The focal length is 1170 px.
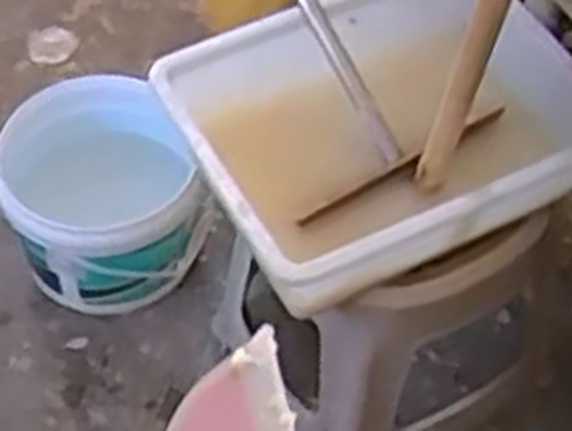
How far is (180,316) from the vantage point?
4.515ft

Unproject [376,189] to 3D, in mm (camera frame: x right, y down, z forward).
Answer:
(82, -24, 1056)

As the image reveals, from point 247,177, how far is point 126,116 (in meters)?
0.361

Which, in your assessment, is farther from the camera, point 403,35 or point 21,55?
point 21,55

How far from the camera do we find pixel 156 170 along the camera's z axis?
52.44 inches

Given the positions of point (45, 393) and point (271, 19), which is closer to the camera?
point (271, 19)

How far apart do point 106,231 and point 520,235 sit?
17.64 inches

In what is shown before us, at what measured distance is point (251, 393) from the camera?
0.424 meters

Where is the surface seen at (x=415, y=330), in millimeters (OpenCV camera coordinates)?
(116, 103, 1055)

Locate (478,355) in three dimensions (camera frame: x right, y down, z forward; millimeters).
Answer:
(222, 161, 1360)

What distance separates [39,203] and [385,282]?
437 millimetres

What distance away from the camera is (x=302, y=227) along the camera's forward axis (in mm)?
1046

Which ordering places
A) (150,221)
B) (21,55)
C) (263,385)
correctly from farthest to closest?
(21,55), (150,221), (263,385)

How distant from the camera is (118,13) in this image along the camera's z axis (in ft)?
5.548

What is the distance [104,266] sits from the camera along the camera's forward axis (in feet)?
4.219

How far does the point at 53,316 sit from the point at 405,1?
575mm

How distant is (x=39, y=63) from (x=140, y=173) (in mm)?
388

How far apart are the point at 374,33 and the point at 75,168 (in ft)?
1.294

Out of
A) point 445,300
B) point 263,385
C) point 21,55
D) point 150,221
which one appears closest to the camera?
point 263,385

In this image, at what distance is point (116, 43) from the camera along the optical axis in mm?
1633

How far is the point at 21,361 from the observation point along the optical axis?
1.365 meters

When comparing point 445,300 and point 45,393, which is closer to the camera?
point 445,300

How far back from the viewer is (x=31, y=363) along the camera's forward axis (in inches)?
53.72
